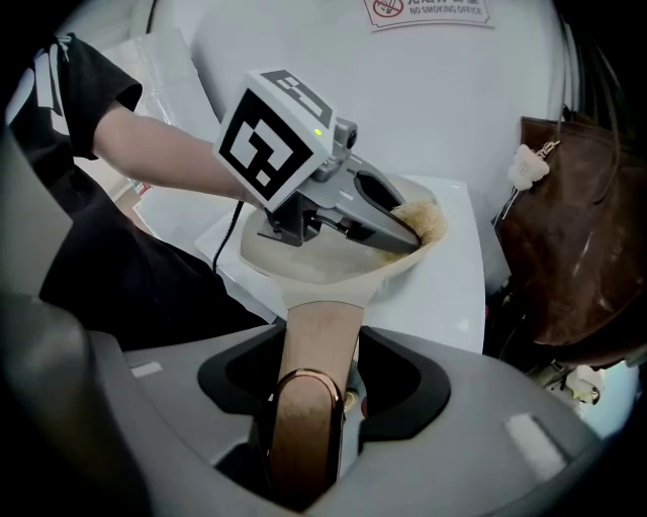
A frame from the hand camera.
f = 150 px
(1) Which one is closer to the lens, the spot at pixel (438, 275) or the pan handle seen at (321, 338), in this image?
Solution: The pan handle seen at (321, 338)
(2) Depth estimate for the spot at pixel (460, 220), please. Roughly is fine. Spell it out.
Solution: Two hundred nine millimetres
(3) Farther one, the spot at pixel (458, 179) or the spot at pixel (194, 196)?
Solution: The spot at pixel (194, 196)
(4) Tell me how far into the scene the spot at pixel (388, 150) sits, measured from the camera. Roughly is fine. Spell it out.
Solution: Three hundred thirty-four millimetres
